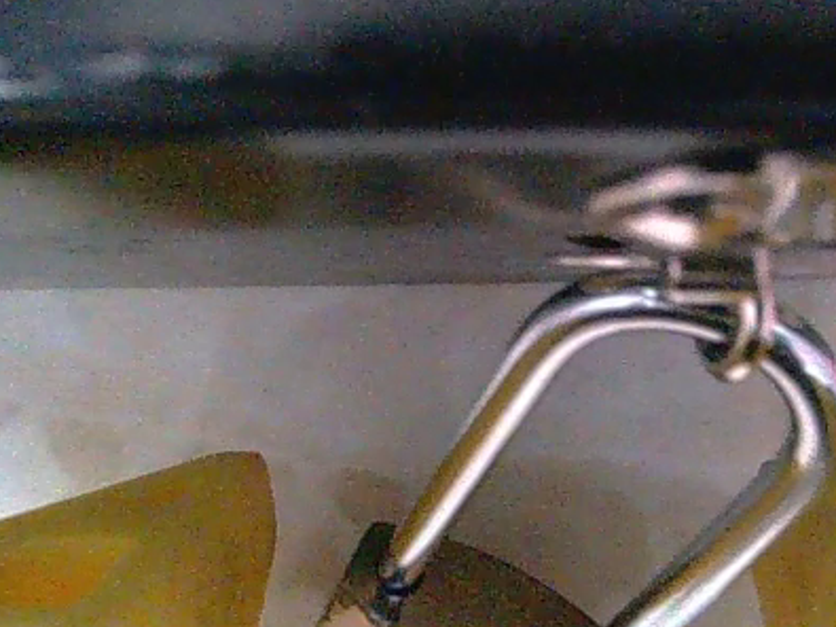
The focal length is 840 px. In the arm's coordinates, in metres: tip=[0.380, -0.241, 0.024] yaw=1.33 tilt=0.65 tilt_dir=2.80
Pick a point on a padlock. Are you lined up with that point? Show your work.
Padlock: pixel (458, 613)
Where the gripper would land if lowered vertically: (507, 486)
Error right in the image ≈ -0.007 m
Error up in the image ≈ -0.010 m
Image right, in the arm's axes = (cos(yaw), sin(yaw)) = (cos(1.33), sin(1.33)) = (0.238, 0.971)
Image up, in the arm's axes = (-sin(yaw), cos(yaw)) = (-0.971, 0.238)
Move = error right × image right + error up × image up = -0.007 × (0.238, 0.971) + (-0.010) × (-0.971, 0.238) = (0.008, -0.009) m
Target = tip + move = (0.380, -0.241) + (0.008, -0.009) = (0.388, -0.250) m
Distance to move = √(0.008² + (-0.009)²) = 0.012 m
Lined up (within 0.02 m)? 0.012 < 0.02, so yes
